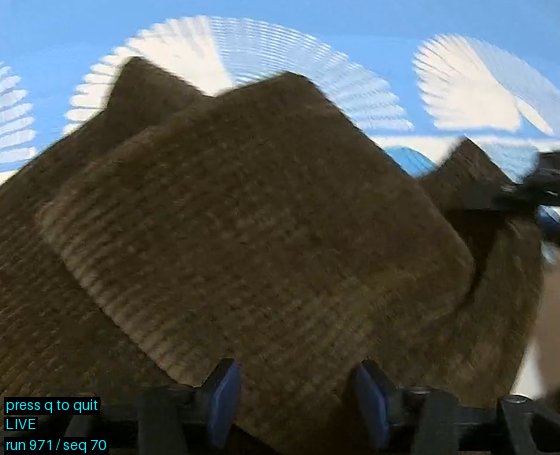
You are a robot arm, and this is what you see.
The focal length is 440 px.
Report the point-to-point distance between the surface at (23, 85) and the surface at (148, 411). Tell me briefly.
Best guess: 33.1 cm.
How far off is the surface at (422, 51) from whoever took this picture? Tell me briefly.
Somewhere near 43.4 cm.
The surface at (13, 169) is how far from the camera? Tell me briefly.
27.0 cm or so.
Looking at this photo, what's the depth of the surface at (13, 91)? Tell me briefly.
Somewhere near 30.3 cm.
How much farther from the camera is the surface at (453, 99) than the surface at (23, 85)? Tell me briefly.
Depth difference is 9.6 cm.
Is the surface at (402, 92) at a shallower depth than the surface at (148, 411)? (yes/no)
No
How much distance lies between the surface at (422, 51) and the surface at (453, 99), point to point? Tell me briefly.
They're about 7.3 cm apart.
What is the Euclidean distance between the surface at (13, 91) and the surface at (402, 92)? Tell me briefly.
They're about 34.7 cm apart.
